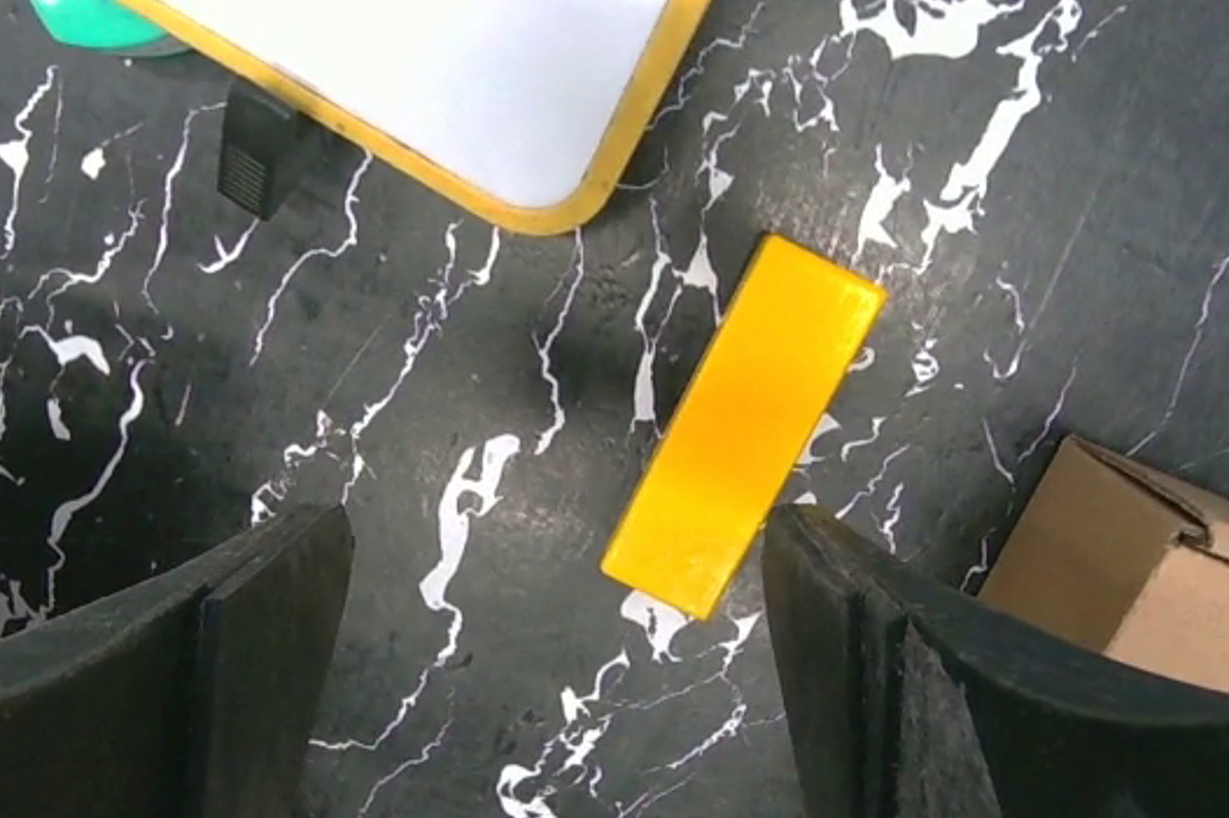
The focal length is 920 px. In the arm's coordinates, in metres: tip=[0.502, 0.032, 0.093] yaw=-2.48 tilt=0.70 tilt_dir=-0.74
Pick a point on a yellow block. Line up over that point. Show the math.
Yellow block: pixel (801, 313)
Spot straight below the gripper: (601, 418)
Offset right in the image ~ 0.044 m
Offset up in the image ~ 0.028 m
Image right, in the arm's axes = (cos(yaw), sin(yaw)) = (cos(-2.48), sin(-2.48)) = (-0.789, -0.614)
Image up, in the arm's axes = (-sin(yaw), cos(yaw)) = (0.614, -0.789)
Move = offset right * image right + offset up * image up = 0.044 * (-0.789, -0.614) + 0.028 * (0.614, -0.789) = (-0.018, -0.049) m
Goal = tip + move = (0.502, 0.032) + (-0.018, -0.049) = (0.484, -0.017) m
Distance to move = sqrt((-0.018)**2 + (-0.049)**2) = 0.052 m
Lined up to begin with (within 0.02 m)? 0.052 >= 0.02, so no
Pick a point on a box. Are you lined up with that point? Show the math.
Box: pixel (1153, 574)
Spot straight below the gripper: (601, 418)
Offset right in the image ~ 0.103 m
Offset up in the image ~ -0.013 m
Image right, in the arm's axes = (cos(yaw), sin(yaw)) = (cos(-2.48), sin(-2.48)) = (-0.789, -0.614)
Image up, in the arm's axes = (-sin(yaw), cos(yaw)) = (0.614, -0.789)
Move = offset right * image right + offset up * image up = 0.103 * (-0.789, -0.614) + (-0.013) * (0.614, -0.789) = (-0.089, -0.053) m
Goal = tip + move = (0.502, 0.032) + (-0.089, -0.053) = (0.413, -0.021) m
Distance to move = sqrt((-0.089)**2 + (-0.053)**2) = 0.104 m
Lined up (within 0.02 m)? 0.104 >= 0.02, so no
